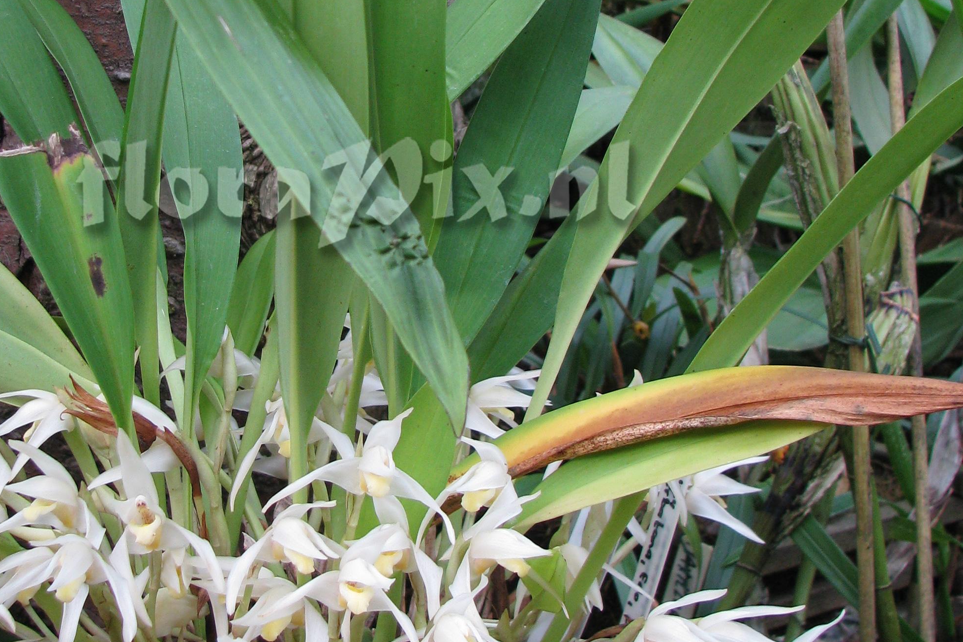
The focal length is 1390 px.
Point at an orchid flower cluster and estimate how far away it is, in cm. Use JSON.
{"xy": [316, 584], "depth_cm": 42.8}
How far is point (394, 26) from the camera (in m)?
0.42
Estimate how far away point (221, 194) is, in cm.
53.3
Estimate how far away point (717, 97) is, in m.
0.48
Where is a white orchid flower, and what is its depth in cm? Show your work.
Position in the image: (368, 470)
Opposite edges: (275, 494), (430, 494)
Size in pixels = 430 - 275 = 155 px
Real size: about 4.8 cm
Distance = focal length * real size / size in pixels = 1390 * 4.8 / 155 = 43.0 cm
